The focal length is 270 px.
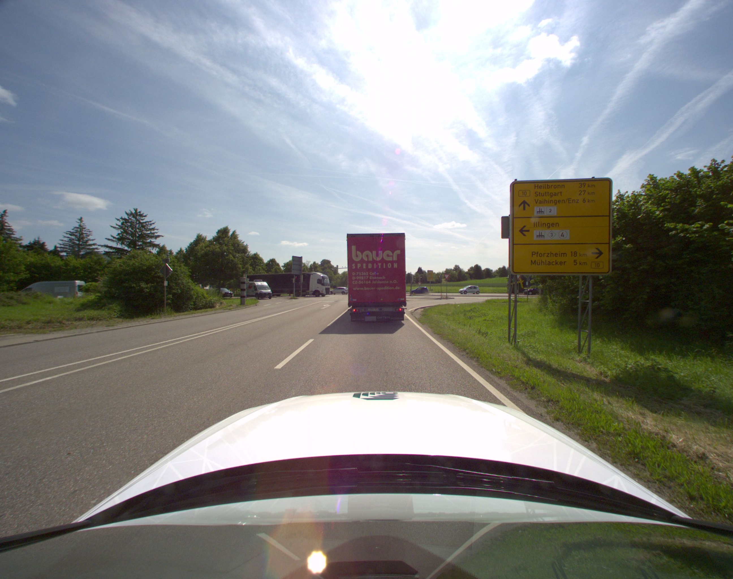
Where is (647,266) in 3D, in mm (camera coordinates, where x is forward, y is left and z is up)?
(7695, -7739, 595)

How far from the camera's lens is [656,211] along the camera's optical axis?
8.09m

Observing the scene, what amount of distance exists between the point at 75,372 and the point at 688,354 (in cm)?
1274

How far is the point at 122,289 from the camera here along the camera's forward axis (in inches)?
759

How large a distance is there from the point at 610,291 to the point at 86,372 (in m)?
13.1

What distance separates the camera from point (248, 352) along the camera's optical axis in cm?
656

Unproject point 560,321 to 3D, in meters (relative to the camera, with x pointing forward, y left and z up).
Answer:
(11.68, -8.06, -1.43)

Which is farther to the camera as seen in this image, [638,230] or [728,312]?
[638,230]

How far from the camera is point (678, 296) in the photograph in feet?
23.6

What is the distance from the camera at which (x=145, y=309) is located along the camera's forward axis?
774 inches

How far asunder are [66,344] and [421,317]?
12.9m

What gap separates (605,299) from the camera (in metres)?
8.87

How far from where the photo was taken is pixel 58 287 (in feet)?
102

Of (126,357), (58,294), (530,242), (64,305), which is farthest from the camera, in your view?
(58,294)

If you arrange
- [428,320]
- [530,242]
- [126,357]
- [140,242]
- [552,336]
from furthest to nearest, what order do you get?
[140,242]
[428,320]
[552,336]
[530,242]
[126,357]

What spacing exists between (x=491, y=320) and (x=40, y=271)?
52.7 meters

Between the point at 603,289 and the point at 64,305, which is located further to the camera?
the point at 64,305

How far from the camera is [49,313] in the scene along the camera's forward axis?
16172 mm

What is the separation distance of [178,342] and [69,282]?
3736 cm

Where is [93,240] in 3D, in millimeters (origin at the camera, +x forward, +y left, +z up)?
(53806, 54617, 9250)

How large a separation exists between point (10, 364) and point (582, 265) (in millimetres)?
13259

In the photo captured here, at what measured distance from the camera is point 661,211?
8.36m

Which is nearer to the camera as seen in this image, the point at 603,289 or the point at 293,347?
the point at 293,347
